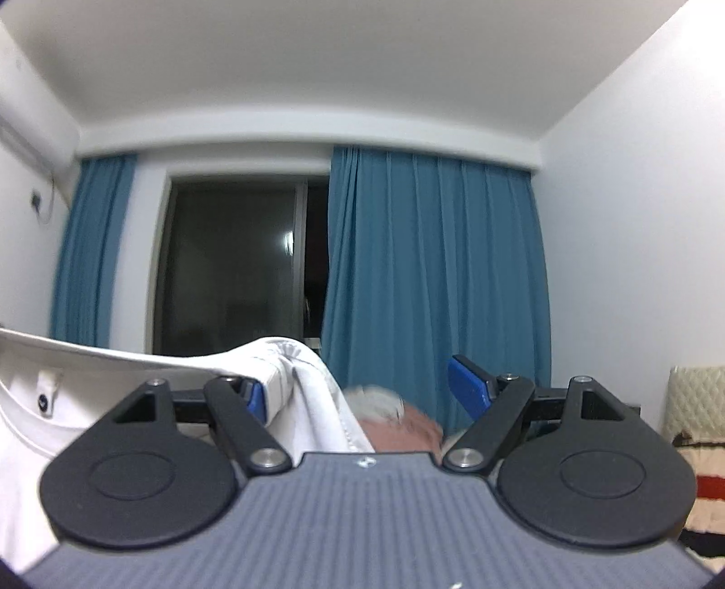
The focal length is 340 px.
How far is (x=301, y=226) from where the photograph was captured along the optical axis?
1934 mm

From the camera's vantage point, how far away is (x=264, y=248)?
73.96 inches

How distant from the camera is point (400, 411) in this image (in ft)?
4.376

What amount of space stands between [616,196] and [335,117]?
1.566m

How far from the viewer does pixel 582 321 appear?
1.559m

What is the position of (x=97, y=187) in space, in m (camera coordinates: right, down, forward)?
(-1.727, -0.590, 1.563)

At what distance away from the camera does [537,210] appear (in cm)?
196.7

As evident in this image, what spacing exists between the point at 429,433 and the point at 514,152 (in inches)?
68.15

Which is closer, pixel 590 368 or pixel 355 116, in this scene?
pixel 590 368

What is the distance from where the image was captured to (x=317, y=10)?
1.084 metres

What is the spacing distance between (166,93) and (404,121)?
1.416m

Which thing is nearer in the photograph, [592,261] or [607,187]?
[607,187]

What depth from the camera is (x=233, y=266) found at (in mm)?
1832

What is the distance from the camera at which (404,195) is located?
1.869 meters

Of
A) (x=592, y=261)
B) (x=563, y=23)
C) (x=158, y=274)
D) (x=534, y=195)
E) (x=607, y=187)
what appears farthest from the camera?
(x=534, y=195)

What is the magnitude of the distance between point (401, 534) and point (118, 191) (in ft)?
7.517

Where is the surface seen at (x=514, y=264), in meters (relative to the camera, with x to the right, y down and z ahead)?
(0.872, -0.091, 1.885)

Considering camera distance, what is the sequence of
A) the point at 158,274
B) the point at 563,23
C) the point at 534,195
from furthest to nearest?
the point at 534,195 > the point at 158,274 > the point at 563,23

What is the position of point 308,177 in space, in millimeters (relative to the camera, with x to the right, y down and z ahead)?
(-363, -623, 1960)

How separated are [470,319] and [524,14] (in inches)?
62.61

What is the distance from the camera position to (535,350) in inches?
72.03

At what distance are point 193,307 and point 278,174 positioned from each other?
940 millimetres

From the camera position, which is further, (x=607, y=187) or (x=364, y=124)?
(x=364, y=124)
